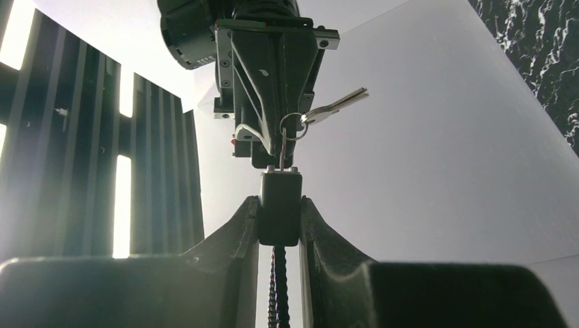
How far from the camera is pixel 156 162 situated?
2.56 meters

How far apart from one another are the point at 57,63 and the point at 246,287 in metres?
2.65

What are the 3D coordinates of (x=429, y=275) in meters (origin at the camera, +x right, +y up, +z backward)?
(0.016, -0.012, -0.033)

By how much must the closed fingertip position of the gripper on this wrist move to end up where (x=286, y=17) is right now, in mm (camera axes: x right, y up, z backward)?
(4, 110, -32)

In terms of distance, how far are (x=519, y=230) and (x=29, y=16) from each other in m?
2.90

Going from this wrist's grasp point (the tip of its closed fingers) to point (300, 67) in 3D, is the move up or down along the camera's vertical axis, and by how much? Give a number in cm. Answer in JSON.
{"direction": "up", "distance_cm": 7.2}

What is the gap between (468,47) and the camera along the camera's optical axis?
790 millimetres

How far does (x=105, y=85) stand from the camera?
2.38 metres

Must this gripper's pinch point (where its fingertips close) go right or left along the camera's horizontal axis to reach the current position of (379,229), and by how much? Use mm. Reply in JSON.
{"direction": "right", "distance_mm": 245}

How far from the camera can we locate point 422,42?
2.783ft

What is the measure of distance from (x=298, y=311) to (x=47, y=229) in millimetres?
1613

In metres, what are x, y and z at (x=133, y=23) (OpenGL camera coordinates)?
(-0.393, 0.373, -0.762)

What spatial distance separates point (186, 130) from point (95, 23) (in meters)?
2.42

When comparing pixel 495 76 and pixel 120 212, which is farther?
pixel 120 212

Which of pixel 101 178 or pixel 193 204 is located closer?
pixel 101 178

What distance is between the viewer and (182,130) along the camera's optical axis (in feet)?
10.01

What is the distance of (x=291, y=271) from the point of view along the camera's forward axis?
83.1 cm

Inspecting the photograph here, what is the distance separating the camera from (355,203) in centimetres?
79.4

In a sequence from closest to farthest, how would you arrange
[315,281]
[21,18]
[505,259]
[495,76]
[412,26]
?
1. [315,281]
2. [505,259]
3. [495,76]
4. [412,26]
5. [21,18]

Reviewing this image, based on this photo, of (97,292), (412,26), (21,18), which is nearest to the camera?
(97,292)

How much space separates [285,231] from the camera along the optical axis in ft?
0.43

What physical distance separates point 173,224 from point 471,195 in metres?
2.29

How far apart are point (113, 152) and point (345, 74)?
6.471 ft

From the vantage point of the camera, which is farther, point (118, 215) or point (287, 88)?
point (118, 215)

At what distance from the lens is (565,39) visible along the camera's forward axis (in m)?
0.51

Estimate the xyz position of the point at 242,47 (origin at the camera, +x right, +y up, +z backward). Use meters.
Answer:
(-0.024, 0.067, -0.166)

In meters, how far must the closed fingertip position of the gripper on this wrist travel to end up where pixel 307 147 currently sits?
0.77
